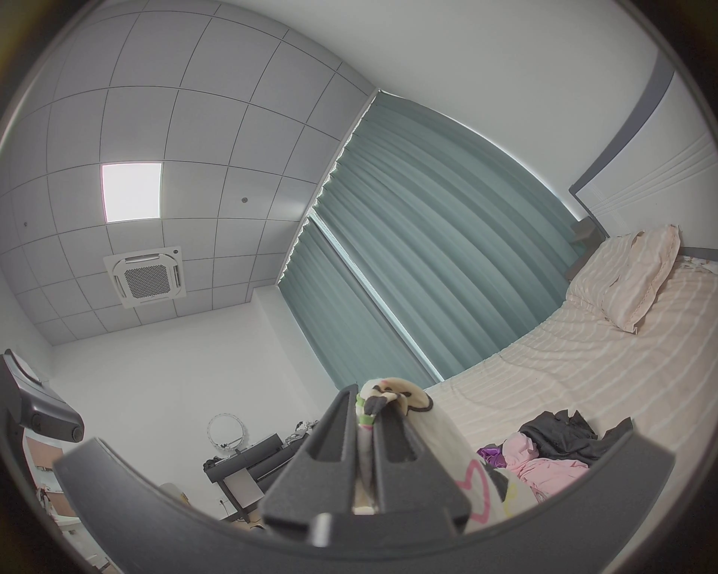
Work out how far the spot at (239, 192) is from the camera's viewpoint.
1.70 m.

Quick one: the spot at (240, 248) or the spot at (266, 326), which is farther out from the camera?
The spot at (266, 326).

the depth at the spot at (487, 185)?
1.22 m.

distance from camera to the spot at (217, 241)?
1.97 m.

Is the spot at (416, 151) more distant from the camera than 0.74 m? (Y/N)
Y.

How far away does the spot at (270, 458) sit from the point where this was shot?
1.65 m.

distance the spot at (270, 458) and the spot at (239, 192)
2.98 m.

